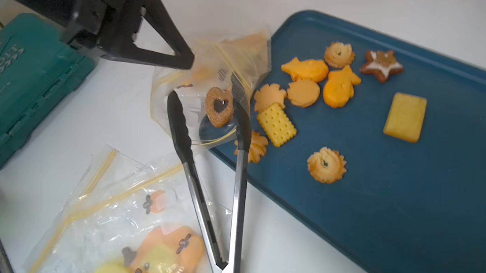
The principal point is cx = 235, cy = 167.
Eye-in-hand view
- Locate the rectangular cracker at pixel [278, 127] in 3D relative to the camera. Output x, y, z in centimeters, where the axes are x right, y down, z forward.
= [4.6, -4.3, 29.8]
